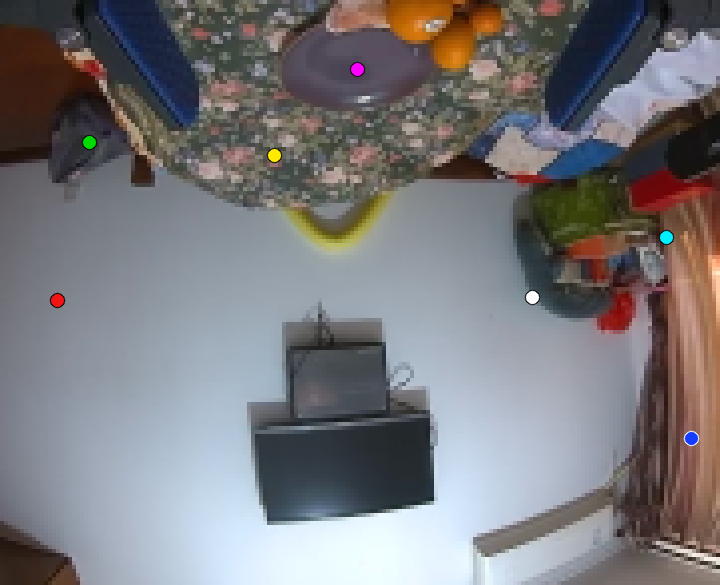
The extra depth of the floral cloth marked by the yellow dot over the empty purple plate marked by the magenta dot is 30 centimetres.
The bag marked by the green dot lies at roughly 123 centimetres from the camera.
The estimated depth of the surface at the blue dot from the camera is 151 centimetres.
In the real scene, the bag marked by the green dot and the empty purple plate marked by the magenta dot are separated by 131 centimetres, point to point.
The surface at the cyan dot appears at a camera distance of 154 centimetres.
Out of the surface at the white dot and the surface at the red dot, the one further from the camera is the surface at the white dot.
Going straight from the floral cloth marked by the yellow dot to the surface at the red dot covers 143 centimetres.
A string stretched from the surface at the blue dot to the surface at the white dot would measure 122 centimetres.
